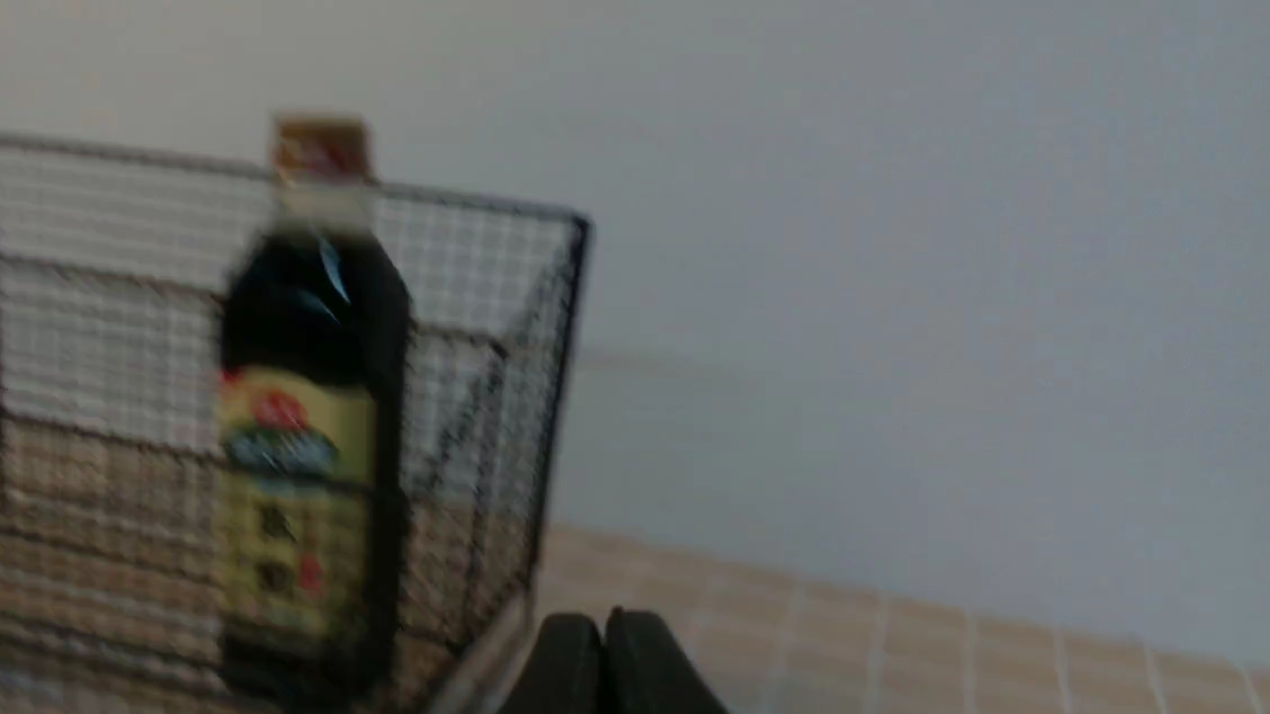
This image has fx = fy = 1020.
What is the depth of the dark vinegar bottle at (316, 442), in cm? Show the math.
Actual size ≈ 6.6 cm
Opposite edges: (220, 441), (399, 443)
Size in pixels = √((399 − 220)² + (443 − 441)²) = 179 px
Distance = focal length × actual size ÷ size in pixels = 1020 × 6.6 ÷ 179 = 37.6 cm
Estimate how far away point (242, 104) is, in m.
0.648
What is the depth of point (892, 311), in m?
0.564
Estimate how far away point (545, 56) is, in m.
0.577
